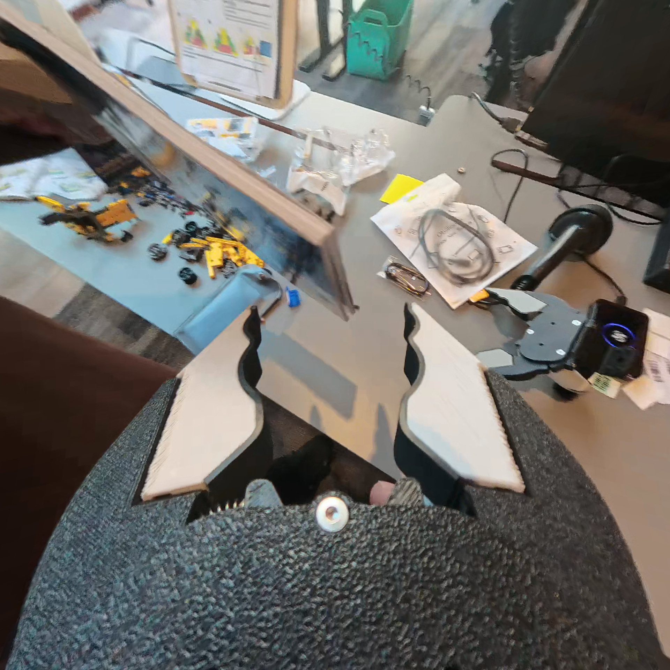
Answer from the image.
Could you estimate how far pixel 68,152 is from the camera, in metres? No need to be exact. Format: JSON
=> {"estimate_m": 0.75}
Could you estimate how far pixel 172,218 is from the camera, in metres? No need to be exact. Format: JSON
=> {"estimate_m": 0.65}
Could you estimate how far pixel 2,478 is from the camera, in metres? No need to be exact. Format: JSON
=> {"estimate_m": 0.17}
